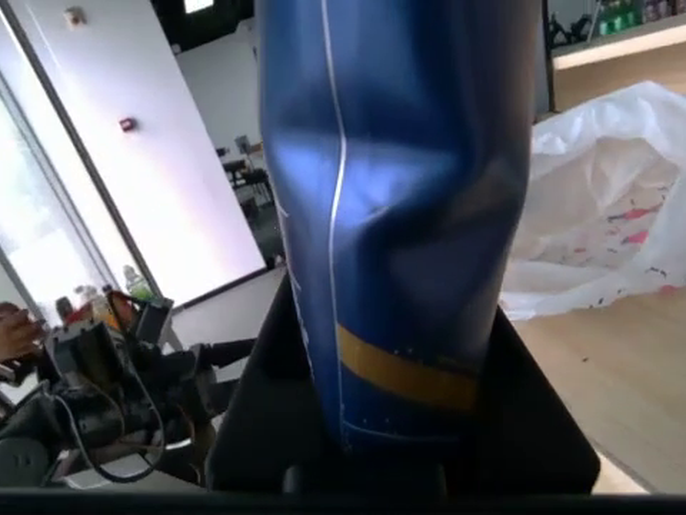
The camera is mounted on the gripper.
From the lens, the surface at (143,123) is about 3.18 m away.
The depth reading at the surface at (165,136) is 3.24 m.
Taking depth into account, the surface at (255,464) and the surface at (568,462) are 0.04 m apart.
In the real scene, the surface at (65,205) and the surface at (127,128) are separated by 0.68 m, point to point.
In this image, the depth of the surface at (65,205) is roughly 3.17 m.
